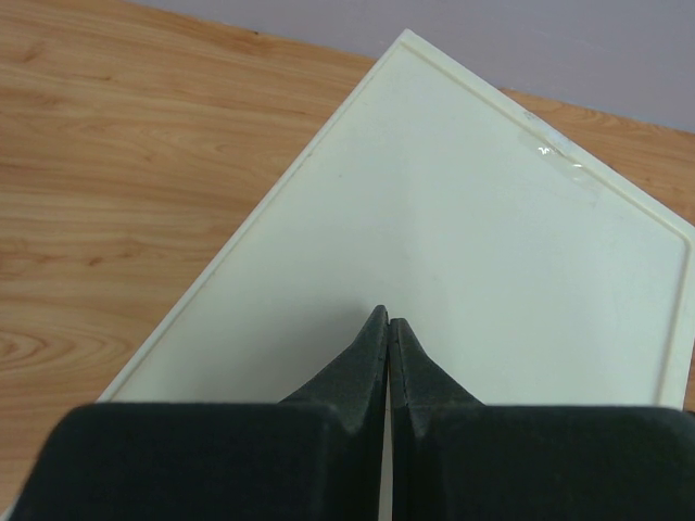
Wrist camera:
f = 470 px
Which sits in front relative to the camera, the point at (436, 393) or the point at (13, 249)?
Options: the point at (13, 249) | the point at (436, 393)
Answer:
the point at (436, 393)
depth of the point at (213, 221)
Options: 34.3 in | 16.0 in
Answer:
16.0 in
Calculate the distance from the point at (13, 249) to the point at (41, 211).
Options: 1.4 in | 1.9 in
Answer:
1.4 in
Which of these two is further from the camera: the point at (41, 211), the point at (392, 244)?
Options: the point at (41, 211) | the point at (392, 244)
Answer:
the point at (41, 211)
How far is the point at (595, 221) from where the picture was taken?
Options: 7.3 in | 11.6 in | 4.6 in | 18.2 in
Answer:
7.3 in
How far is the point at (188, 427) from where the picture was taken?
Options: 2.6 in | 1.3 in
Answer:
1.3 in
